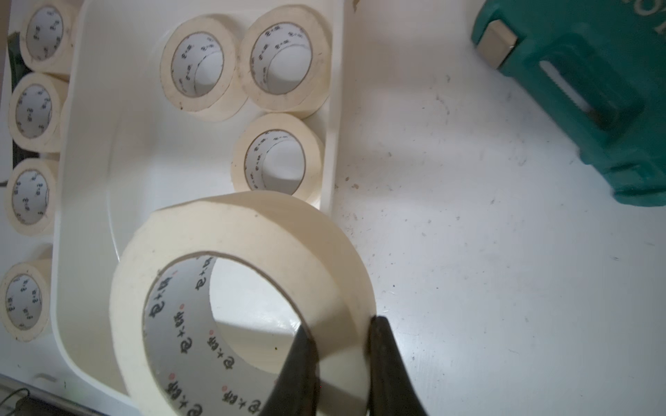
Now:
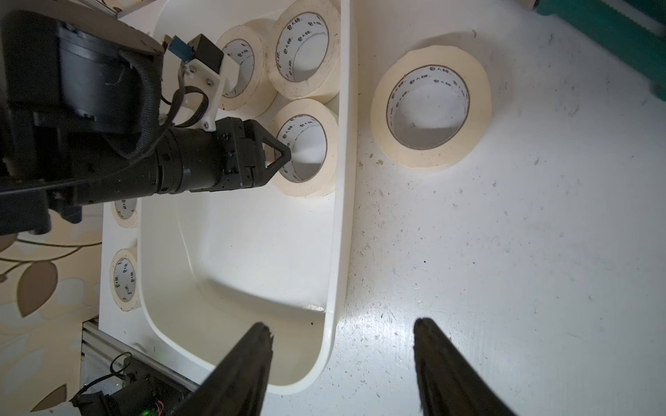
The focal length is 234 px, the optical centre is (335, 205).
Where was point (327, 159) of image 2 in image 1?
[305, 178]
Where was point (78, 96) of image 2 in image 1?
moved
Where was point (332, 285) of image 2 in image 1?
hidden
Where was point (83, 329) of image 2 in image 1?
out of view
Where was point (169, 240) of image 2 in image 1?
[98, 255]
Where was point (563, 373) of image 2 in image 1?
[503, 384]
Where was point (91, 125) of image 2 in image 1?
moved
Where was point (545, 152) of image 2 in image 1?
[499, 193]
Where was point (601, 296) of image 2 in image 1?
[534, 318]
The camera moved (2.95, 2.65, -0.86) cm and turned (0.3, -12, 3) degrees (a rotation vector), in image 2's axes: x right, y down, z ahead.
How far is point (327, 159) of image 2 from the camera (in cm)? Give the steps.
Match in image 1: (305, 178)
Lens distortion: small
With the camera's turn undone = (305, 178) rotated by (-0.3, 12, -3) degrees = (353, 180)
Disparity in x = 353 - 327 = 26 px
Pixels from centre = 353 - 335 = 18 px
Depth = (focal length * move right - pixels from centre * move ahead) / disparity = (234 * 2.95 - 18 * (-0.86)) / 26 = (690.3 - (-15.48)) / 26 = 705.78 / 26 = 27.1 cm
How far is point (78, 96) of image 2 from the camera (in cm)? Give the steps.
Match in image 1: it moved, so can't triangulate
Estimated depth ~ 13.6 cm
